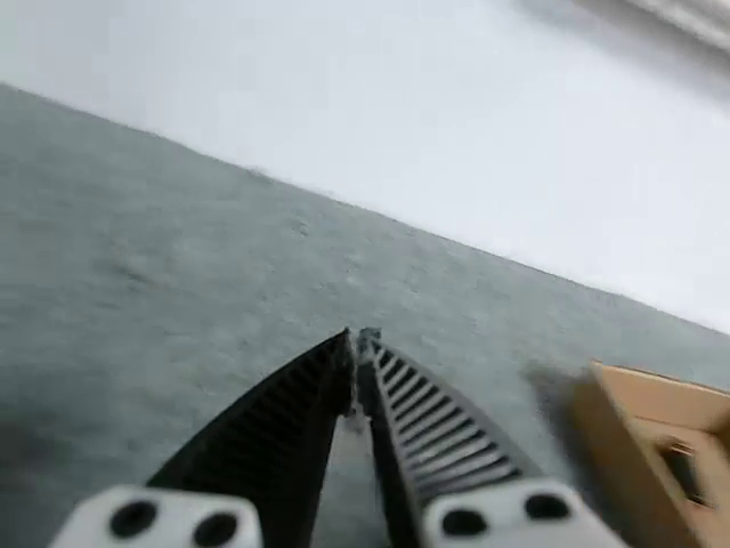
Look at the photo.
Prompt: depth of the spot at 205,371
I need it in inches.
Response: around 10.8 in

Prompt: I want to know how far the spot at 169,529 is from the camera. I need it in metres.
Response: around 0.072 m

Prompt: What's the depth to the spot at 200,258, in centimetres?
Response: around 34.5 cm

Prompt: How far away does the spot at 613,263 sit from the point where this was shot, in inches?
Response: around 20.6 in

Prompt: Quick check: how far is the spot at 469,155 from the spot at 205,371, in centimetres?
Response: around 29.8 cm

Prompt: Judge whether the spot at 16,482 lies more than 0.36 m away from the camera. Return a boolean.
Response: false

